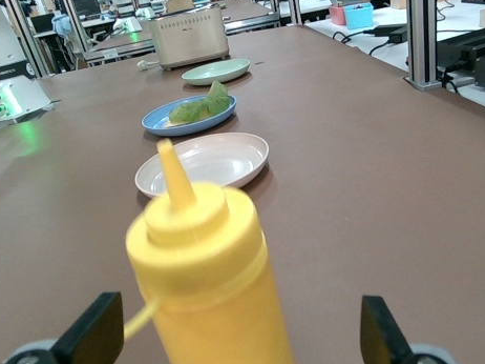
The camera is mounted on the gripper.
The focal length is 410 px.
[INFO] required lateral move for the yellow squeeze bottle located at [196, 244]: left
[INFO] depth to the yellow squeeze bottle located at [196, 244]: 16 centimetres
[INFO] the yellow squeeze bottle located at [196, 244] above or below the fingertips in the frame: above
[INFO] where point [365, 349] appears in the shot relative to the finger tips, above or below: below
